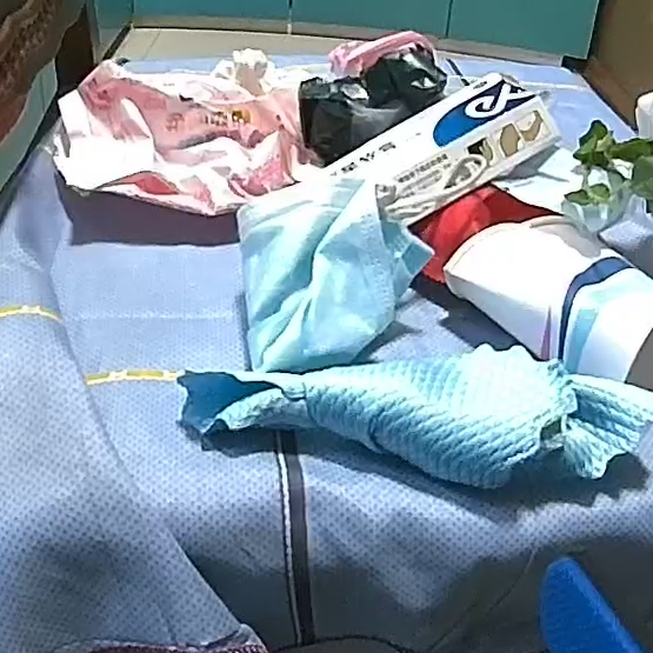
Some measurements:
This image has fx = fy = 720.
The crumpled blue rag, compared to the pink bag at (166, 134), appears on the right side in the image.
the depth move for the crumpled blue rag to reach the black bag at (366, 93), relative to the camera, is farther
For the blue-white box at (460, 140) to end up where the blue cloth at (154, 446) is, the camera-frame move is 13 cm left, 13 cm down and 6 cm back.
Carrying the light blue mask to the pink bag at (166, 134) means a horizontal move to the left in the frame.
